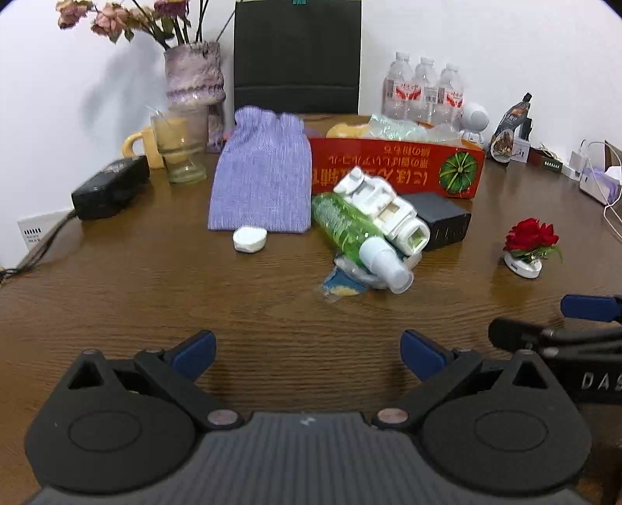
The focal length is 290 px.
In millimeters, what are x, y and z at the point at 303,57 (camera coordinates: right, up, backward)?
(-13, 400, -467)

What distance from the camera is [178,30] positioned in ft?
1.288

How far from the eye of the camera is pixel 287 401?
0.134m

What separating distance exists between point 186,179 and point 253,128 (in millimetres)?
152

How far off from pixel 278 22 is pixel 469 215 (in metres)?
0.505

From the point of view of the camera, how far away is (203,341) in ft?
0.403

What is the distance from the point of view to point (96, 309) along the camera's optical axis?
178 mm

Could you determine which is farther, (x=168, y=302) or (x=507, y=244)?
(x=507, y=244)

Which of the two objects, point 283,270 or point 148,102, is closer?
point 283,270

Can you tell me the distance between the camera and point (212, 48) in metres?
0.452

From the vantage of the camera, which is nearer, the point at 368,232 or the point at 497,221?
the point at 368,232

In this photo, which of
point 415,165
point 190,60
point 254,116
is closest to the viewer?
point 254,116

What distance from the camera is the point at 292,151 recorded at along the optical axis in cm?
26.6

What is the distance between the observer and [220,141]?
1.928 ft

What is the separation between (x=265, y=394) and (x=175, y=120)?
0.350 m

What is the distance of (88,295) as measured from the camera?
18.9 centimetres

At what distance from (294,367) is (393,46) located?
0.717m

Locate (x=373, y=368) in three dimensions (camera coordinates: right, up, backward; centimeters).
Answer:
(3.5, -5.9, -15.1)

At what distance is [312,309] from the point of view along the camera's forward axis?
7.39 inches

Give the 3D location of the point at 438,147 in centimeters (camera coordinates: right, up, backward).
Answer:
(15.4, 13.5, -30.2)

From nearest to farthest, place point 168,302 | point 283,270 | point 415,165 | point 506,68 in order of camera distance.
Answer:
point 168,302 < point 283,270 < point 415,165 < point 506,68

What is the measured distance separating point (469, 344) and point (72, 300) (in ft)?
0.999

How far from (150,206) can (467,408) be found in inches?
14.71
